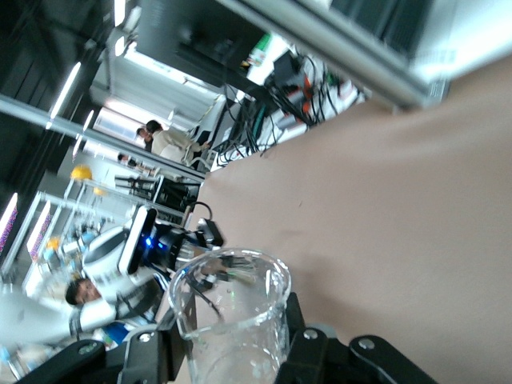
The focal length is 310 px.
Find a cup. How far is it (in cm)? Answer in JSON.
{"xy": [230, 294], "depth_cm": 15.6}
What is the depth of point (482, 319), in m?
0.261
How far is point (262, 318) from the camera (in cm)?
12.1
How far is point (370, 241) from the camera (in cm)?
40.6
